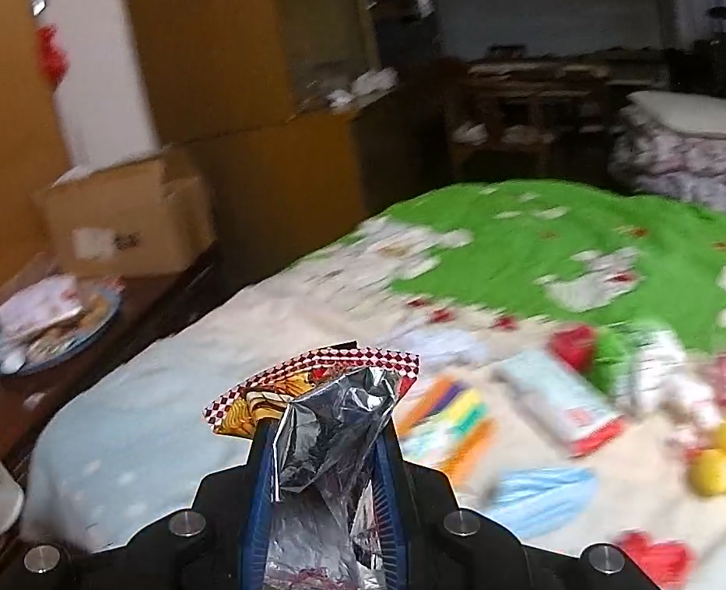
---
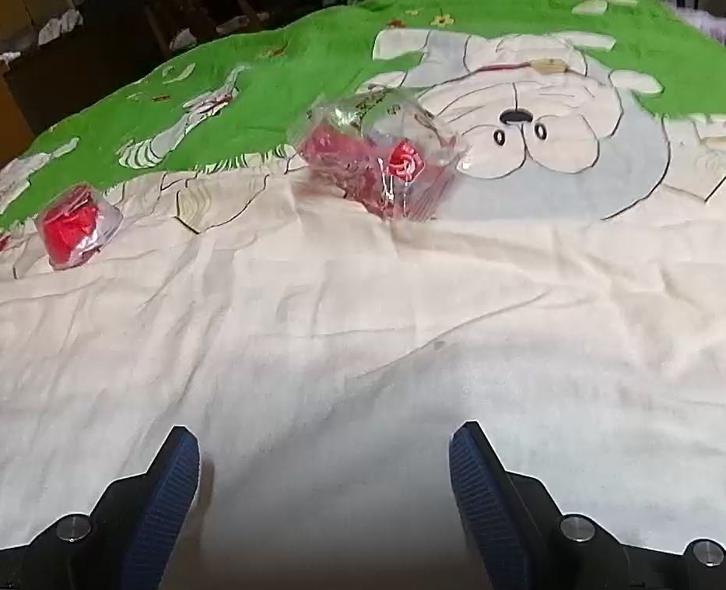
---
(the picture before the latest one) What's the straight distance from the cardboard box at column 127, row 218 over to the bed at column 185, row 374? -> 26.6 inches
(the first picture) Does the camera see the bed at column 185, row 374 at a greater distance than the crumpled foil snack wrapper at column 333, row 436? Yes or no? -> Yes
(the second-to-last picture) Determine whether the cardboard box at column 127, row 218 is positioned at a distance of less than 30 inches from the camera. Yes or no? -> No
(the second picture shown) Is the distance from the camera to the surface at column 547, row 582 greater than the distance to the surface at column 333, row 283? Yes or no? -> No
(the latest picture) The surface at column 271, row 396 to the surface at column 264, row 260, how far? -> 2.8 inches
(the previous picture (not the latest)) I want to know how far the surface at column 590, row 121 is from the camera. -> 119.5 inches
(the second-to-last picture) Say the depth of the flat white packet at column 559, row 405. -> 12.8 inches
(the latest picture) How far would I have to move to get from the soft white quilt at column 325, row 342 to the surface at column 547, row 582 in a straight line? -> 4.4 inches
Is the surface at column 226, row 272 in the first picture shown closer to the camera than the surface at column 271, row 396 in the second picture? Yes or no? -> No
